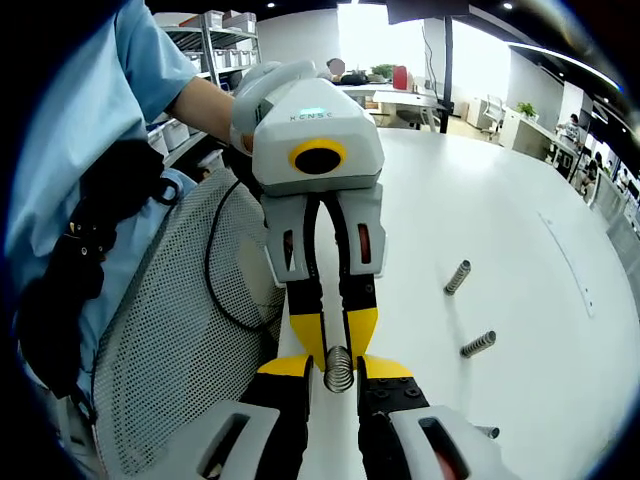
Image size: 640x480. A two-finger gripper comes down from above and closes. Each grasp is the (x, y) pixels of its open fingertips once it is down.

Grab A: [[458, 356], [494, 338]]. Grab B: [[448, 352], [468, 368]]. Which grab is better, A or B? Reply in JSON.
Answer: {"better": "A", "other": "misses"}

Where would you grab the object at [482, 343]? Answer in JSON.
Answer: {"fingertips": [[455, 348], [496, 343]]}

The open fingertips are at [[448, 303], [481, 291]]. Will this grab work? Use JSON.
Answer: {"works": false, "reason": "misses"}

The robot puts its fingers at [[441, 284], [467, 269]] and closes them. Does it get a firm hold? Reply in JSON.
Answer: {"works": true}

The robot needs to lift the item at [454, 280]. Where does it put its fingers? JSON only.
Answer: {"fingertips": [[444, 262], [470, 297]]}

